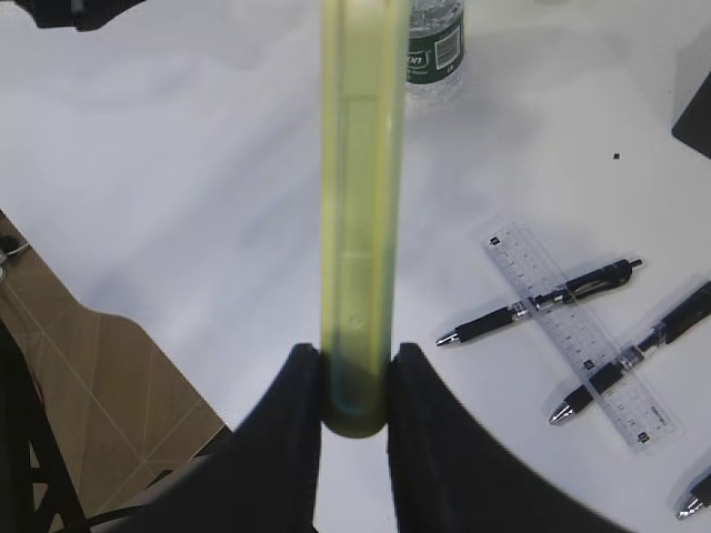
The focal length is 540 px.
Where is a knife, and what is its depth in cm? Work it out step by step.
Location: (362, 200)
Opposite edges: (323, 219), (397, 219)
Size in pixels = 397 - 323 = 74 px
Real size: about 1.4 cm
Depth = focal length * real size / size in pixels = 540 * 1.4 / 74 = 10.2 cm
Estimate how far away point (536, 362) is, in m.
0.366
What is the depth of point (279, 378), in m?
0.099
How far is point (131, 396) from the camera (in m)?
1.270
